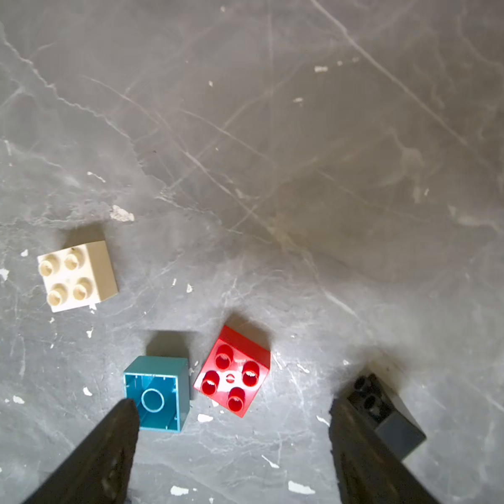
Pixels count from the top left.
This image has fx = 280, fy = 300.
Across the image, toward the teal square brick at (155, 376), which way does the small red studded plastic brick at (233, 373) need to go? Left or right?
left
Would the fingertips end up beyond the teal square brick at (155, 376) if the gripper moved forward exactly 40 mm?
No
Does a 30 mm forward stroke of the gripper carry the fingertips past the small red studded plastic brick at (233, 373)?
No
